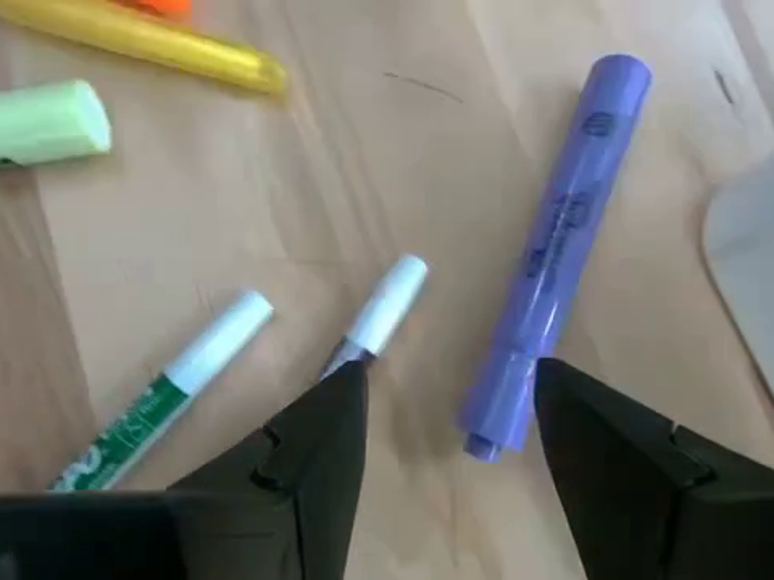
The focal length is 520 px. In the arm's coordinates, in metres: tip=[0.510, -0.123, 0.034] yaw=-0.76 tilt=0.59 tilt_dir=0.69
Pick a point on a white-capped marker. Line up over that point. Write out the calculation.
White-capped marker: pixel (373, 314)
Going straight down, the gripper lands at: (435, 387)
Gap right in the picture ≈ -0.018 m
Gap up in the picture ≈ 0.019 m
Picture right, in the arm's axes = (cos(yaw), sin(yaw)) = (cos(-0.76), sin(-0.76)) = (0.725, -0.689)
Picture up, in the arm's axes = (-sin(yaw), cos(yaw)) = (0.689, 0.725)
Move = gap right * picture right + gap up * picture up = -0.018 * (0.725, -0.689) + 0.019 * (0.689, 0.725) = (0.000, 0.026) m
Target = tip + move = (0.510, -0.123) + (0.000, 0.026) = (0.510, -0.097) m
Distance to move = sqrt(0.000^2 + 0.026^2) = 0.026 m
Already lined up (within 0.02 m)? 0.026 >= 0.02, so no
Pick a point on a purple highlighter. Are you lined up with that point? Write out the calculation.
Purple highlighter: pixel (552, 256)
Going straight down, the gripper lands at: (435, 387)
Gap right in the picture ≈ 0.031 m
Gap up in the picture ≈ 0.035 m
Picture right, in the arm's axes = (cos(yaw), sin(yaw)) = (cos(-0.76), sin(-0.76)) = (0.725, -0.689)
Picture up, in the arm's axes = (-sin(yaw), cos(yaw)) = (0.689, 0.725)
Move = gap right * picture right + gap up * picture up = 0.031 * (0.725, -0.689) + 0.035 * (0.689, 0.725) = (0.047, 0.004) m
Target = tip + move = (0.510, -0.123) + (0.047, 0.004) = (0.557, -0.119) m
Distance to move = sqrt(0.047^2 + 0.004^2) = 0.047 m
Lined up (within 0.02 m)? 0.047 >= 0.02, so no
